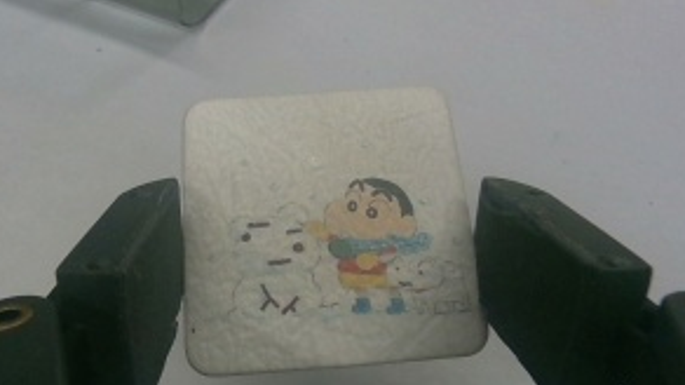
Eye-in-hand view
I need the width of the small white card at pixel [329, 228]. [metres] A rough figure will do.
0.05 metres
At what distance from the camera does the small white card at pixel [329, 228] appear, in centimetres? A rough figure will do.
9 centimetres
